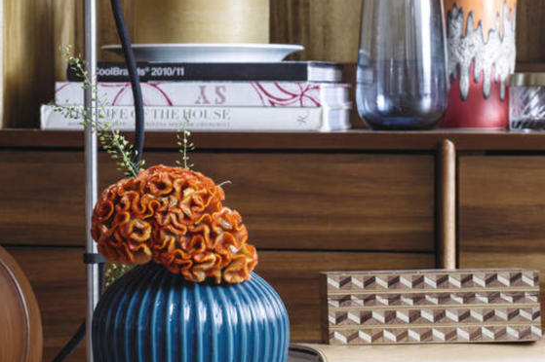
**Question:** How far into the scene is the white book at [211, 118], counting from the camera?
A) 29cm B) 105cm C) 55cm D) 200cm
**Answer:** D

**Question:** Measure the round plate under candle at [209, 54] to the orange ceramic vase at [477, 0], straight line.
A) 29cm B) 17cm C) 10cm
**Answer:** A

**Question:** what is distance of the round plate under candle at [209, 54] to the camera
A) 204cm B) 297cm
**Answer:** A

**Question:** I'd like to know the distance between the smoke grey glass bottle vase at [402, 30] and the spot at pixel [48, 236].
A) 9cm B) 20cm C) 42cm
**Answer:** C

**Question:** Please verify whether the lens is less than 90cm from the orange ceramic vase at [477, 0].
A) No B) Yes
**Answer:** A

